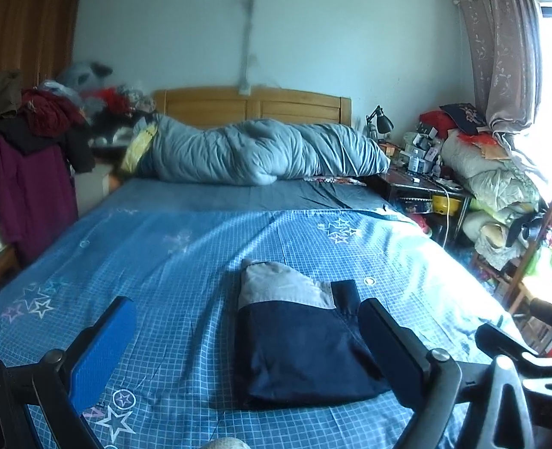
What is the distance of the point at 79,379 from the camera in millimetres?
53

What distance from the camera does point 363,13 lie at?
153.6 centimetres

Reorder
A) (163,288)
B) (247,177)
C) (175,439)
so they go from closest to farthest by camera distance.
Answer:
(175,439) → (163,288) → (247,177)

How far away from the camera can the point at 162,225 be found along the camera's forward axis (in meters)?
0.860

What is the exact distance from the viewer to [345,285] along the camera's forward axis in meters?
0.604

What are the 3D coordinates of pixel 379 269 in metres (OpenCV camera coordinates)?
(0.303, 0.127, 0.725)

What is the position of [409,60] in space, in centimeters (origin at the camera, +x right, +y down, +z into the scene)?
(114.8, -134.7, 169.6)

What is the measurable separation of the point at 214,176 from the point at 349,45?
1.489 m

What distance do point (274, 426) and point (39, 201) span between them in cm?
120.0

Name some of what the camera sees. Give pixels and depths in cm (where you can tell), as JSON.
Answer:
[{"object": "curtain", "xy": [504, 50]}, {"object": "wooden headboard", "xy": [251, 103], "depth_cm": 174.1}, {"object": "bed", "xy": [182, 247], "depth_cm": 74.4}]

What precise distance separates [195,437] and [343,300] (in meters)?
0.396

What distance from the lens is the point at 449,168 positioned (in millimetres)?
1603

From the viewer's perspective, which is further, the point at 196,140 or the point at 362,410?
the point at 196,140

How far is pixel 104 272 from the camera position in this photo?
579 millimetres

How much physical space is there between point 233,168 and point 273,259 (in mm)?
703

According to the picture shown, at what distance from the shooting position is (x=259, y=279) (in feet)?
1.809

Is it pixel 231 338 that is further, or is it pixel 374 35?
pixel 374 35

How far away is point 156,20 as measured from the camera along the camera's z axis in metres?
1.409
